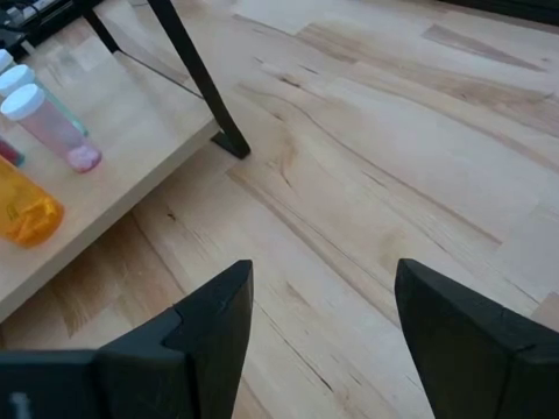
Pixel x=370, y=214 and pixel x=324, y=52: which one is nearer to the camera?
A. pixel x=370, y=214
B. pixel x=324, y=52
A. pixel x=370, y=214

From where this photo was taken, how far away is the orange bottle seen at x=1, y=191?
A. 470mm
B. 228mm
B. 228mm

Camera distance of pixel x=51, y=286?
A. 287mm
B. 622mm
A. 287mm

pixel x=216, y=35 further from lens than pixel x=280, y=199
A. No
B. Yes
B. Yes

